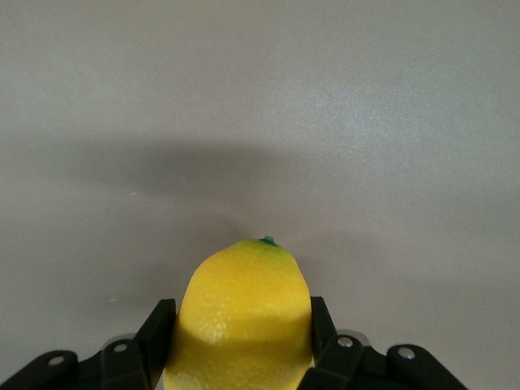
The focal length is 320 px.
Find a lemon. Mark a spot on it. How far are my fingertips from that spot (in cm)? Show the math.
Where the fingertips would meet: pixel (241, 310), depth ≈ 16.4 cm
Lemon: pixel (240, 337), depth ≈ 11.6 cm
Ahead = object depth - fingertip depth = 11.6 - 16.4 = -4.8 cm
Right of the fingertips ≈ 0.3 cm
Down from the fingertips ≈ -0.7 cm
Distance = √(ahead² + right² + down²) = √((-4.8)² + 0.3² + (-0.7)²) = 4.9 cm
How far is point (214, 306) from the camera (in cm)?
12.3
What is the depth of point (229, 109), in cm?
19.7
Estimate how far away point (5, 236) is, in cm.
22.3
